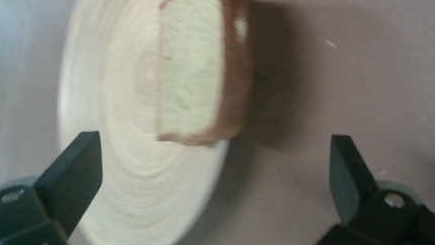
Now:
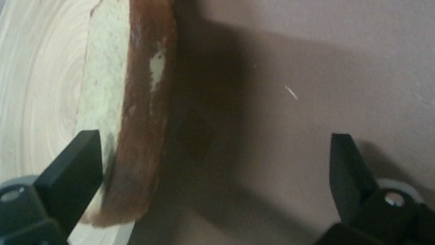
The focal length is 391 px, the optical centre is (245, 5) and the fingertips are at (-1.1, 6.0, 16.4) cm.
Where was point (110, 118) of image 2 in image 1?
[211, 66]
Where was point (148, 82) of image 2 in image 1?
[238, 37]
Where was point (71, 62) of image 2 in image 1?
[141, 50]
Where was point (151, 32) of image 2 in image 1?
[235, 4]
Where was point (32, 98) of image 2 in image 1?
[107, 85]
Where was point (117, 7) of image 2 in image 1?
out of view
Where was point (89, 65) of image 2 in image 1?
[169, 42]
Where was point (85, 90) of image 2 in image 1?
[169, 62]
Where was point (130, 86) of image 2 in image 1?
[227, 39]
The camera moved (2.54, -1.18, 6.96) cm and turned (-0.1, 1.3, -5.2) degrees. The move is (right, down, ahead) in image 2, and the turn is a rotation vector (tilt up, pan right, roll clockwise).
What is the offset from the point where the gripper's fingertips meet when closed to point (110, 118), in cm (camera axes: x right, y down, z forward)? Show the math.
Match in image 1: (211, 66)
Lens distortion: small
Corrected for the turn = (211, 66) rotated by (0.1, -1.3, 5.2) degrees = (197, 62)
Disparity in x = 197 - 110 = 87 px
Pixels from centre = 197 - 245 = -48 px
Depth = (focal length * move right - pixels from centre * move ahead) / disparity = (391 * 2.54 - (-48) * 6.96) / 87 = (993.14 - (-334.08)) / 87 = 1327.22 / 87 = 15.3 cm
Right of the camera = (x - centre x) * depth / focal length = (110 - 245) * 15.3 / 391 = -5.3 cm
Down from the camera = (y - centre y) * depth / focal length = (118 - 5) * 15.3 / 391 = 4.4 cm
From the fingertips = (right, down, depth) - fingertips = (-5.3, 4.4, 15.3) - (-1.1, 6.0, 16.4) = (-4.2, -1.6, -1.1) cm
Is that point where the fingertips would close? maybe
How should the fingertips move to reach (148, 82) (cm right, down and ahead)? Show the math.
Match in image 1: (238, 37)
Lens distortion: small
Corrected for the turn = (238, 37) rotated by (0.1, -1.3, 5.2) degrees = (226, 35)
Disparity in x = 226 - 148 = 78 px
Pixels from centre = 226 - 245 = -19 px
Depth = (focal length * move right - pixels from centre * move ahead) / disparity = (391 * 2.54 - (-19) * 6.96) / 78 = (993.14 - (-132.24)) / 78 = 1125.38 / 78 = 14.4 cm
Right of the camera = (x - centre x) * depth / focal length = (148 - 245) * 14.4 / 391 = -3.6 cm
Down from the camera = (y - centre y) * depth / focal length = (82 - 5) * 14.4 / 391 = 2.8 cm
From the fingertips = (right, down, depth) - fingertips = (-3.6, 2.8, 14.4) - (-1.1, 6.0, 16.4) = (-2.5, -3.2, -2.0) cm
Is that point where the fingertips would close? no
